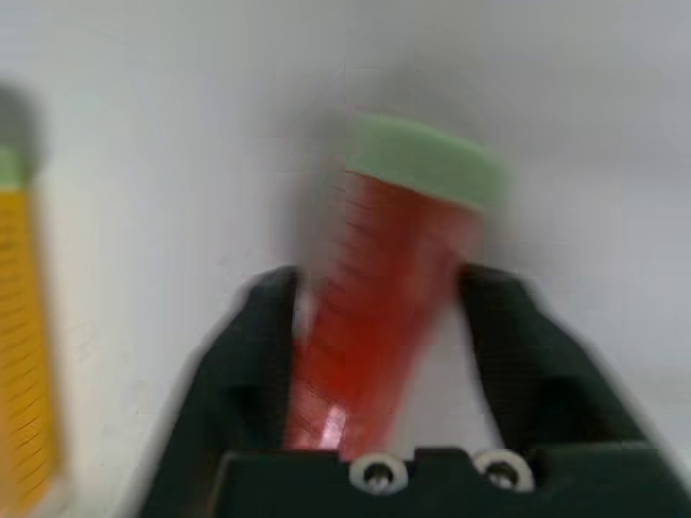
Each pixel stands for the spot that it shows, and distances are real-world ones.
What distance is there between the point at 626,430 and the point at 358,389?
0.179 feet

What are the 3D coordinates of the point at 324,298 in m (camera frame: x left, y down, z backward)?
(0.004, 0.009, -0.101)

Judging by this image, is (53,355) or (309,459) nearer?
(309,459)

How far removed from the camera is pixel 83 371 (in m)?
0.128

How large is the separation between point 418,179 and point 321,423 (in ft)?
0.203

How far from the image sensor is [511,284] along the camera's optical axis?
0.287ft

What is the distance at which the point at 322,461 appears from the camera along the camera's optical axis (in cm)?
5.7

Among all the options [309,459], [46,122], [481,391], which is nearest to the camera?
[309,459]

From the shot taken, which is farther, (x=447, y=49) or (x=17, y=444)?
(x=17, y=444)

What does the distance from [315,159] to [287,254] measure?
0.084 feet

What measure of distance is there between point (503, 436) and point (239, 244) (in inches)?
3.02

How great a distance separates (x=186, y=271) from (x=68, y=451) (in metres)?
0.074

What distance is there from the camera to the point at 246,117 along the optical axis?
108 mm

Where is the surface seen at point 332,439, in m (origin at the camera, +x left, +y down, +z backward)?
(0.002, 0.044, -0.103)

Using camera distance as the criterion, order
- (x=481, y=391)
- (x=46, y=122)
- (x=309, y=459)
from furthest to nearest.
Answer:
1. (x=46, y=122)
2. (x=481, y=391)
3. (x=309, y=459)

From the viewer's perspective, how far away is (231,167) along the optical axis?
111 mm

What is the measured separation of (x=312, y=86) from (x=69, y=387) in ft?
0.376

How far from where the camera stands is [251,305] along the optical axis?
0.280 feet

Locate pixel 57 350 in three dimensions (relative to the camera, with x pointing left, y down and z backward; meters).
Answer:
(0.086, 0.028, -0.128)

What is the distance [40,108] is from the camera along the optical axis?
0.379 ft

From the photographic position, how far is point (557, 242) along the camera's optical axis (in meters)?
0.102

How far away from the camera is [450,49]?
3.87 inches

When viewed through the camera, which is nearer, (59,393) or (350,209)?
(350,209)
